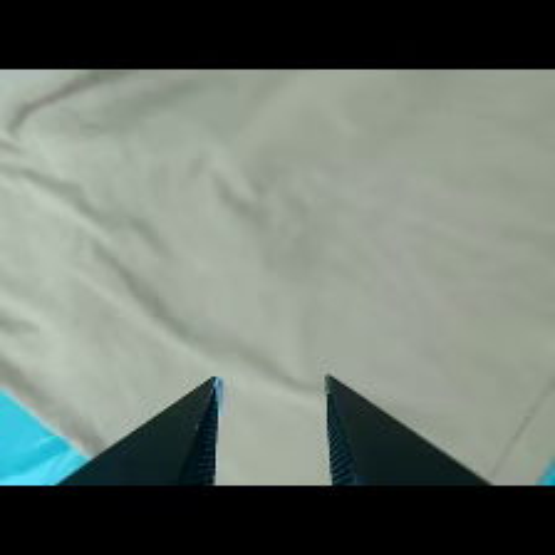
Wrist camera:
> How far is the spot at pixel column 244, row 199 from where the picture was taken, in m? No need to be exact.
0.36 metres
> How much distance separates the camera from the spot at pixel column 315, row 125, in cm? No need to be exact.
33 centimetres
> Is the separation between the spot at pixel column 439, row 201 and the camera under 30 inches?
yep
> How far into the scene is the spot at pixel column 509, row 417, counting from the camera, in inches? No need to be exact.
12 inches
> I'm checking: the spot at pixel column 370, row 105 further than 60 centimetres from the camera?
nope
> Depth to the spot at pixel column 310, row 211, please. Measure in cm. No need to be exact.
34 centimetres
